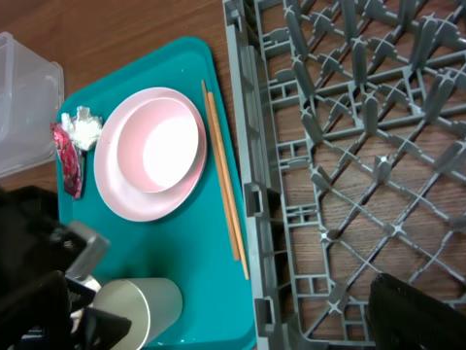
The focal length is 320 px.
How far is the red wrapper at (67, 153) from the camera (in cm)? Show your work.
Physical size ≈ 11.3 cm
Opposite edges: (62, 128), (78, 197)
Size in the image = √((78 - 62)² + (197 - 128)²) = 71 px
Distance from the camera = focal length · physical size / size in the image = 320 · 11.3 / 71 = 50.9 cm
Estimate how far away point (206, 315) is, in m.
0.378
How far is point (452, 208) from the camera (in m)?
0.282
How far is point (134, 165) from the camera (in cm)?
44.7
